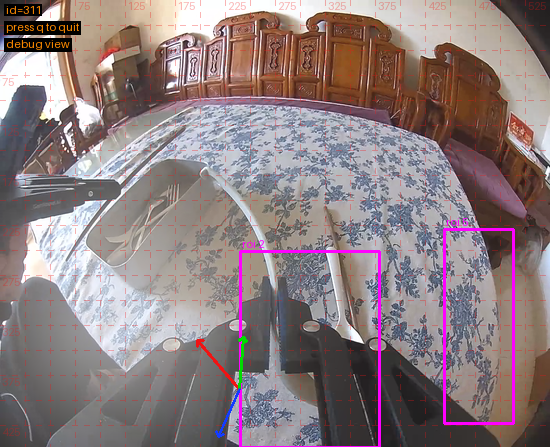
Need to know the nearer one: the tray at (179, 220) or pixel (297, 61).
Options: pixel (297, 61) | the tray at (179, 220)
the tray at (179, 220)
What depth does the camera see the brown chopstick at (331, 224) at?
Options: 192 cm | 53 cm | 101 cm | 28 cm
28 cm
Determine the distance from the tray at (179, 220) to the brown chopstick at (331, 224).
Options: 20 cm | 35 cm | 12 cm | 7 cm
20 cm
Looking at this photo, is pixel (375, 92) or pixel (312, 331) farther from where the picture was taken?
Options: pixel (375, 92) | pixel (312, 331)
pixel (375, 92)
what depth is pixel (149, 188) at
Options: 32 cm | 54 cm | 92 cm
32 cm
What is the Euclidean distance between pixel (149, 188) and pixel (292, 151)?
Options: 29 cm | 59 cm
29 cm
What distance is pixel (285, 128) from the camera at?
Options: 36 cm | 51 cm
51 cm
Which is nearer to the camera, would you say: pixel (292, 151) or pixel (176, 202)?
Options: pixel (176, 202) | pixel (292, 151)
pixel (176, 202)
